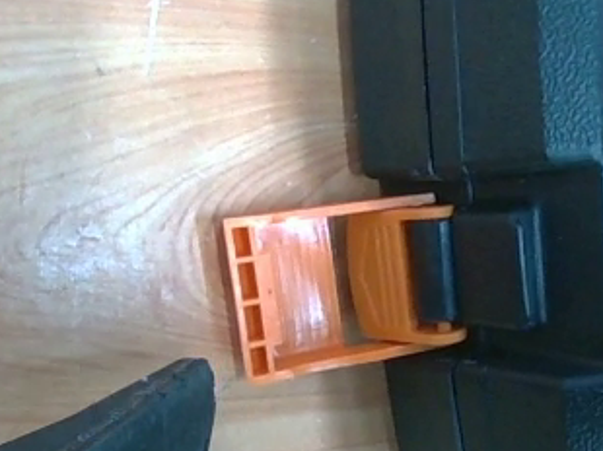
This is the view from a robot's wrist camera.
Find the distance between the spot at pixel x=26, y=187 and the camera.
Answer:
0.15 m.
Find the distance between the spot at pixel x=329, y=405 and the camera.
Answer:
0.18 m.
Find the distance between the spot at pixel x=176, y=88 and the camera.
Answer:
0.16 m.
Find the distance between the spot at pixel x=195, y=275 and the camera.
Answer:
0.17 m.
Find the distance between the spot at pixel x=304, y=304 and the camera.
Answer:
0.17 m.
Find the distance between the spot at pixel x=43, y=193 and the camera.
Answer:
0.15 m.
